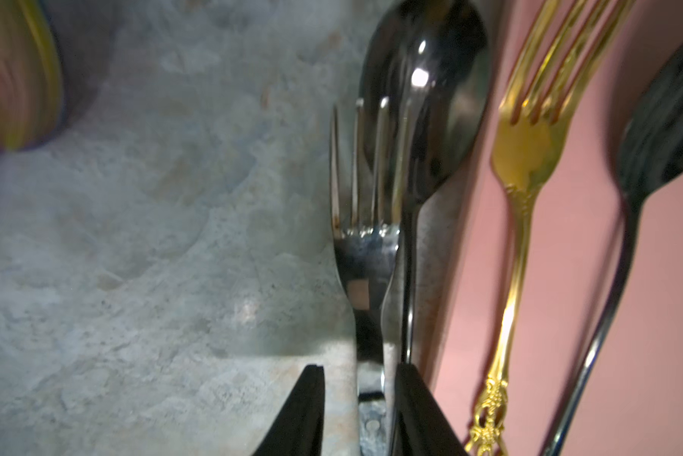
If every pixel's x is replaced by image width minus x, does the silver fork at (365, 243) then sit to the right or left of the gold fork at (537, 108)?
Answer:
right
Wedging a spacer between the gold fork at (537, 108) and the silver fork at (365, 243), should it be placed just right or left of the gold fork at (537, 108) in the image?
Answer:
left
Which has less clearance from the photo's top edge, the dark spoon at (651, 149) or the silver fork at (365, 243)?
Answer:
the dark spoon
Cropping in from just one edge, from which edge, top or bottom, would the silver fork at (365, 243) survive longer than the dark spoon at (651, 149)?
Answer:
top
